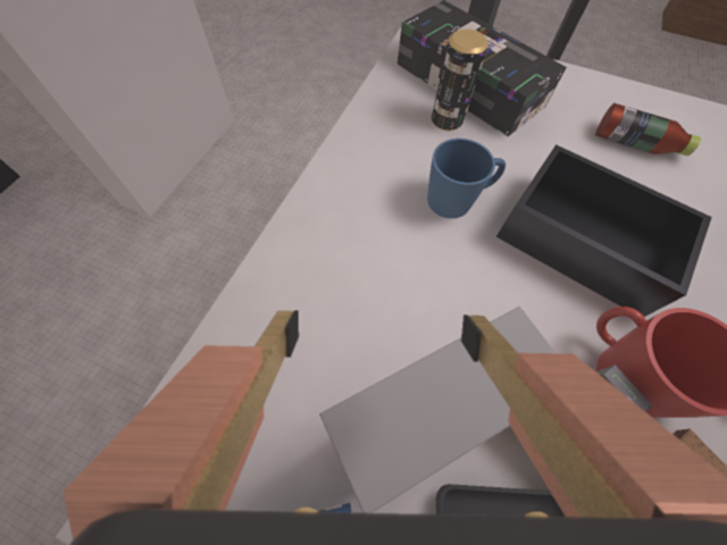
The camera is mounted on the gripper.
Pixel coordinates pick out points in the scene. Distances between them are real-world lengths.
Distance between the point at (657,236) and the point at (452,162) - 29.2 centimeters
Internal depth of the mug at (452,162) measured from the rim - 7.2 centimeters
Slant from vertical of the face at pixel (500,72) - 90 degrees
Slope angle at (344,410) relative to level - 0 degrees
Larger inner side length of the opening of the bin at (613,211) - 18.4 centimeters
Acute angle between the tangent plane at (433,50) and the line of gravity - 0 degrees
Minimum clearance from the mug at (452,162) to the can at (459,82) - 10.1 centimeters
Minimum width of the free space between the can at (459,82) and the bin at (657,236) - 14.4 centimeters
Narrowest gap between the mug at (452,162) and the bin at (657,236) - 3.7 centimeters
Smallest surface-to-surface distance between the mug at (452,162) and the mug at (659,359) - 19.7 centimeters
